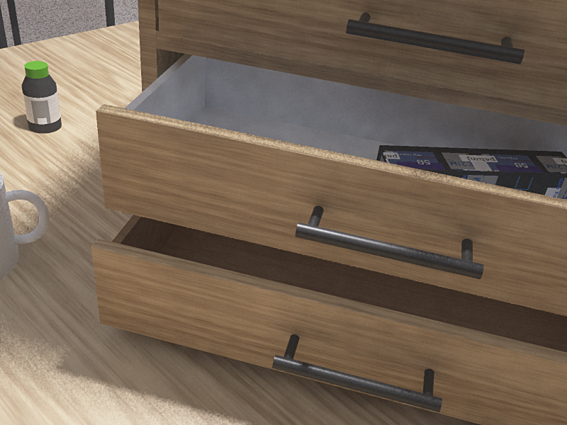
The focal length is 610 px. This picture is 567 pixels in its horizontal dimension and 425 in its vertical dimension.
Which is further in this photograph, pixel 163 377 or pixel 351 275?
pixel 351 275

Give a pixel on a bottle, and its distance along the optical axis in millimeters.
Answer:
[40,98], 832 millimeters

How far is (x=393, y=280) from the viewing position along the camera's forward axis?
0.646 meters

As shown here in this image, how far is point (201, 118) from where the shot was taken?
661 mm

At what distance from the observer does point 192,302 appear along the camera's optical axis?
51.3cm

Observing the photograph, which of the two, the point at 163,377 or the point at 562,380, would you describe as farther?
the point at 163,377

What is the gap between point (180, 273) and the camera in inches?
19.57

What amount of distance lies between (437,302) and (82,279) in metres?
0.368

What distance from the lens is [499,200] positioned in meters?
0.420

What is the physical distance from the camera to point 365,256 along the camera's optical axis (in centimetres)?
47.6

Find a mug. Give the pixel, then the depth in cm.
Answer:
(7, 229), 60.9 cm

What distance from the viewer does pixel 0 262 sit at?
611mm

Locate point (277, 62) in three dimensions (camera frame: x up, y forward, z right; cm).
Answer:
(13.5, 54.5, -0.5)

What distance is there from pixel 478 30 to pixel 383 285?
0.907 ft

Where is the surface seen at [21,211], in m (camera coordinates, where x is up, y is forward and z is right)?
(0.001, 0.713, -0.308)

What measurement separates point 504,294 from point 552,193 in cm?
15.7

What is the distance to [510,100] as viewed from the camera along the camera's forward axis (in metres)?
0.512

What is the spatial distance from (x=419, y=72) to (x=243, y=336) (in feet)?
0.879

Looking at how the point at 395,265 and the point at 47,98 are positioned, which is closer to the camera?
the point at 395,265
